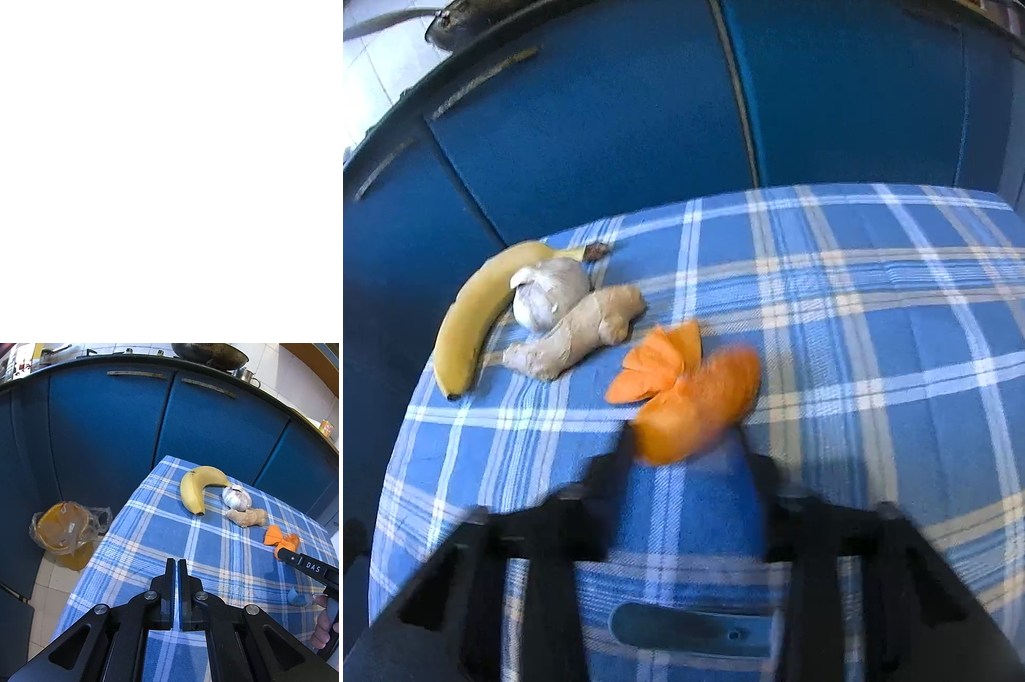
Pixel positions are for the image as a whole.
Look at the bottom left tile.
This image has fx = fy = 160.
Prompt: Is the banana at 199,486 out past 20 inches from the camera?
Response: no

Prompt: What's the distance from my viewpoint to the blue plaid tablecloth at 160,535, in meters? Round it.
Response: 0.20 meters

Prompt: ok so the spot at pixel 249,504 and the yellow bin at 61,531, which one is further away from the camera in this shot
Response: the yellow bin at 61,531

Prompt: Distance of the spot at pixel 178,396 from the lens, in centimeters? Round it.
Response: 35 centimeters

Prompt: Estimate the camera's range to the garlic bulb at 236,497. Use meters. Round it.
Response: 0.26 meters

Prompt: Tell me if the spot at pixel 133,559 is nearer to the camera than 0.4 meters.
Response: yes

